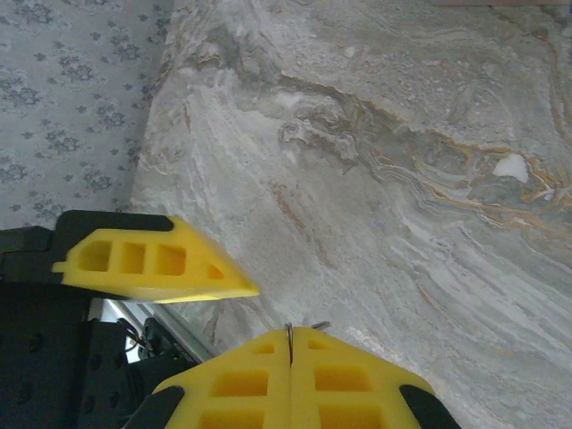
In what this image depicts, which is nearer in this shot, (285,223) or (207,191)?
(285,223)

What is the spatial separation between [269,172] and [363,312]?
0.584 feet

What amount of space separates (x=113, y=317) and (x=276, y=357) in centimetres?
63.1

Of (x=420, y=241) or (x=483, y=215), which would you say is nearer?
(x=483, y=215)

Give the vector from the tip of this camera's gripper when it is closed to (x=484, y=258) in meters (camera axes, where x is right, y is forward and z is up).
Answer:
(0.140, 0.154, 0.004)

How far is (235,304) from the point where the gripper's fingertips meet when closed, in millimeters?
334

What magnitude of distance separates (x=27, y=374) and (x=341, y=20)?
356 mm

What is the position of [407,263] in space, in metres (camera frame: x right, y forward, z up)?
(0.097, 0.284, -0.040)

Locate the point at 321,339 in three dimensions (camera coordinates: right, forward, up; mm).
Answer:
(8, 83, -30)

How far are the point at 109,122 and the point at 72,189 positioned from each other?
0.129 metres

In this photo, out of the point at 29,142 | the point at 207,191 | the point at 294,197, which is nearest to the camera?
the point at 294,197

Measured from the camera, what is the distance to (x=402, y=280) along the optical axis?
286 millimetres

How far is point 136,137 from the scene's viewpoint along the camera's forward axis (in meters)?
0.635

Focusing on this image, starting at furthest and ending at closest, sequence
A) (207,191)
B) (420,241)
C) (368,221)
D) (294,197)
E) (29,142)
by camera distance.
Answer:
1. (29,142)
2. (207,191)
3. (294,197)
4. (368,221)
5. (420,241)

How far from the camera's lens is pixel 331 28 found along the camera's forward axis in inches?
13.58

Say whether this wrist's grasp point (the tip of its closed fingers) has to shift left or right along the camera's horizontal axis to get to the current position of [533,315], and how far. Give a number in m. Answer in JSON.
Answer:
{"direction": "right", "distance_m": 0.160}

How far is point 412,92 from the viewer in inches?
11.35

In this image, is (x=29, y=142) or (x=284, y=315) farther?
(x=29, y=142)

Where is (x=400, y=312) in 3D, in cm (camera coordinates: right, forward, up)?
(9.3, 28.5, -8.0)

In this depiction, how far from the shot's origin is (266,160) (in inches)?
15.46

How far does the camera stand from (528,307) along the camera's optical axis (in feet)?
0.751

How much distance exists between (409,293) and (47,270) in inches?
9.74

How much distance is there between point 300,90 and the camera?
0.366 meters

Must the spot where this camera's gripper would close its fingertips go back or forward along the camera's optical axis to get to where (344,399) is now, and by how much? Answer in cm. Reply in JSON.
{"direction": "back", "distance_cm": 3.5}

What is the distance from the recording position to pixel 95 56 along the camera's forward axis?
1.797 feet

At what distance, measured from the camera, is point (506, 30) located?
245 mm

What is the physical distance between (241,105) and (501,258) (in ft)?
1.051
